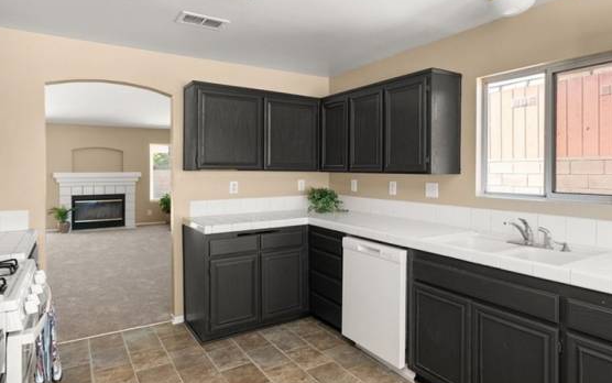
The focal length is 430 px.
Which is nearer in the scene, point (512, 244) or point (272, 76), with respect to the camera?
point (512, 244)

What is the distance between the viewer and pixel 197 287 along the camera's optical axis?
3.66 m

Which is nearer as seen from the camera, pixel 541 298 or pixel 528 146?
pixel 541 298

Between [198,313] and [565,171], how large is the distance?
293 centimetres

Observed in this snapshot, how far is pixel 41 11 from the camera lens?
304 cm

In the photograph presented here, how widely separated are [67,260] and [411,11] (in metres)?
6.45

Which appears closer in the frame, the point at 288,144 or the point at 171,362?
the point at 171,362

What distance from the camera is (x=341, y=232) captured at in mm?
3471

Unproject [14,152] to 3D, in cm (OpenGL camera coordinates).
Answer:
(-217, 29, -342)

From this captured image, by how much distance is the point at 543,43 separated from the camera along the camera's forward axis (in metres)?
2.68

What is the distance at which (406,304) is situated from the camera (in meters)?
2.77

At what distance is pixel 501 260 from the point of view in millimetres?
2133

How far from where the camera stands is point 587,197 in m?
2.50

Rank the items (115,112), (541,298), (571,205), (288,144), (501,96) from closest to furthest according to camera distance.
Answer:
(541,298)
(571,205)
(501,96)
(288,144)
(115,112)

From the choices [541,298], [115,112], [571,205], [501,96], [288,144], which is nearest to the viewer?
[541,298]

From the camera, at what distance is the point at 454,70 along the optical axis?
330cm

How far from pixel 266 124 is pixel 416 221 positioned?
1.63 metres

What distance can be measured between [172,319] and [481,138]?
10.2ft

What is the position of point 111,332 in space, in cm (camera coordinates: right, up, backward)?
(-165, -122, -380)

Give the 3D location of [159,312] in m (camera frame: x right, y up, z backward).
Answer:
(-1.44, -1.19, -4.34)

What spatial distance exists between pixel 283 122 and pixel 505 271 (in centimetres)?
262

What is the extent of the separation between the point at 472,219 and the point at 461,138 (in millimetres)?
624

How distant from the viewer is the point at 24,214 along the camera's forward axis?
3.43 meters
